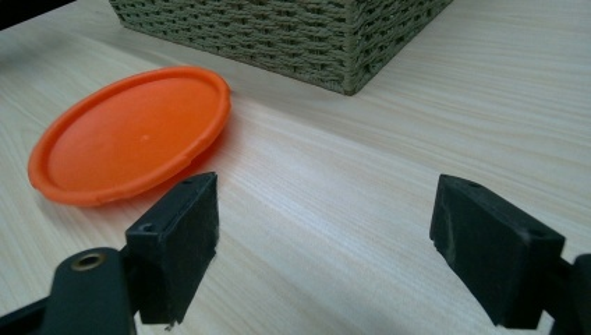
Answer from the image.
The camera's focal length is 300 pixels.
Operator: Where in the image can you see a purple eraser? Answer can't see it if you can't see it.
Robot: can't see it
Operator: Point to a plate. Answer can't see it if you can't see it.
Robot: x=128, y=133
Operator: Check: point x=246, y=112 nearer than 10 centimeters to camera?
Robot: no
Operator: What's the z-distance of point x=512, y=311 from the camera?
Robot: 6.8 centimeters
